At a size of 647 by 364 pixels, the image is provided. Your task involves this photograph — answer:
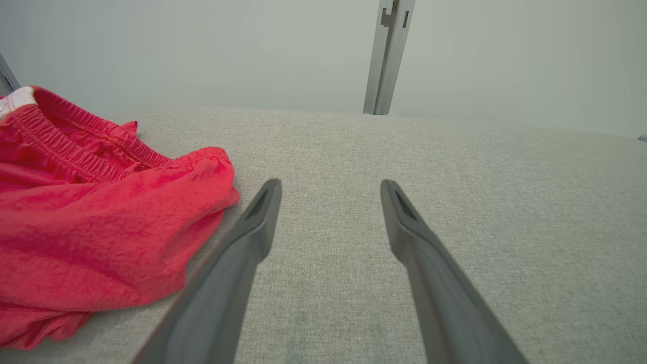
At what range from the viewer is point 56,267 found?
131 mm

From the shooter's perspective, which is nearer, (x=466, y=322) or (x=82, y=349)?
(x=466, y=322)

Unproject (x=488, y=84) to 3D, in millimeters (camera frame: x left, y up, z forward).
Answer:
(-449, 244, 663)

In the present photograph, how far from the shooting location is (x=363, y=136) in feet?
1.13

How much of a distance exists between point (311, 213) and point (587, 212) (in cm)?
28.9

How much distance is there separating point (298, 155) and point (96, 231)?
19.5 centimetres

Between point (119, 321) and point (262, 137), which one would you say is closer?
point (119, 321)

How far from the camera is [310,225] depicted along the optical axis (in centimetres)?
21.5

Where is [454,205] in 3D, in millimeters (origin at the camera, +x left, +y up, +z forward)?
(-130, -31, 243)

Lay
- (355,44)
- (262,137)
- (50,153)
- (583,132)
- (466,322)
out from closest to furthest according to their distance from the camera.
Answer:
(466,322)
(50,153)
(262,137)
(583,132)
(355,44)

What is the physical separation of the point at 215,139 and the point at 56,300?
219mm

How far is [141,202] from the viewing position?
14.7 cm

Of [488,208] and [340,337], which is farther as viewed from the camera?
[488,208]

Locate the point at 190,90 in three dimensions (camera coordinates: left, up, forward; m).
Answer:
(0.360, 0.226, 0.660)

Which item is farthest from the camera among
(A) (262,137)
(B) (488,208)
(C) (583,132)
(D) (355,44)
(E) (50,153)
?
(D) (355,44)

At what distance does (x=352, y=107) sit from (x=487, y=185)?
48.9 centimetres

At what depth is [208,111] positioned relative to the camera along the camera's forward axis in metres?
0.39

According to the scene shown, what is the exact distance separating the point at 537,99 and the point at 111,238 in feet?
3.12

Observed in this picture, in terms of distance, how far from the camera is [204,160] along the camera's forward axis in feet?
0.68

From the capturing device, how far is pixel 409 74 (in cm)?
65.1

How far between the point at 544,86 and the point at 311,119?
28.00 inches

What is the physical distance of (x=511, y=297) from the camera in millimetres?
176

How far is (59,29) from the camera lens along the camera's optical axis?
1.816 feet
